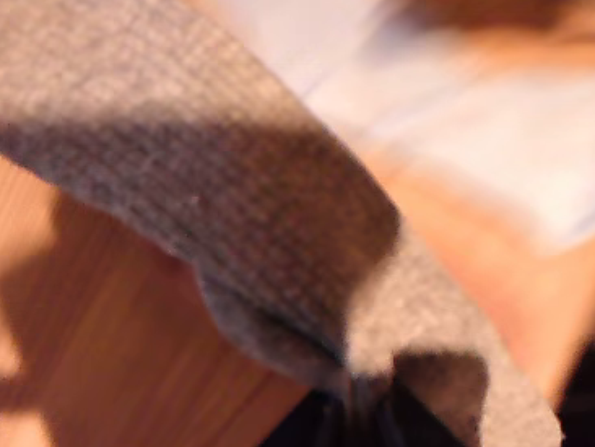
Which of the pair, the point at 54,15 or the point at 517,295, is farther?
the point at 517,295

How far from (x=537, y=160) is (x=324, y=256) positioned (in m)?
0.183

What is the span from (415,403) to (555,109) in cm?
19.4

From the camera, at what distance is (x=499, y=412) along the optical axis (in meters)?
0.128

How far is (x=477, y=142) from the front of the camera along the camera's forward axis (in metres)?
0.282

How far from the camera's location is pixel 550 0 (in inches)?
12.56

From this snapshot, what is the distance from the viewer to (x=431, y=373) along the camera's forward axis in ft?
0.416

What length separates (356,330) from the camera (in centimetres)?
12.5

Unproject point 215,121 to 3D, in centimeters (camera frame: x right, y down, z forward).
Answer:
(-1.4, -1.7, 12.3)

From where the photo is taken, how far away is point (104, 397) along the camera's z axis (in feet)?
0.915

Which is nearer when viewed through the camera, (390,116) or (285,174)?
(285,174)

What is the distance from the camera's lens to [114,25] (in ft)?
0.412

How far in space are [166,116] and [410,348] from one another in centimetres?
5.7

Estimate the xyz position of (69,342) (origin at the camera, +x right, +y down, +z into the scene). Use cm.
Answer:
(-8.7, 4.5, 28.4)

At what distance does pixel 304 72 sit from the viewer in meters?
0.307

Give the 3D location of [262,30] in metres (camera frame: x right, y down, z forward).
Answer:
(-0.014, -0.081, 0.311)

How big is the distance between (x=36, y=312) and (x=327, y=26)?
0.538 feet

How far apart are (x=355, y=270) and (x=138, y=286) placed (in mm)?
179

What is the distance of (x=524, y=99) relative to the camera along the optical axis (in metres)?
0.276

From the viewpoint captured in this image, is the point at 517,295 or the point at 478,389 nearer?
the point at 478,389

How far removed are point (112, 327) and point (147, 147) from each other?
177 millimetres
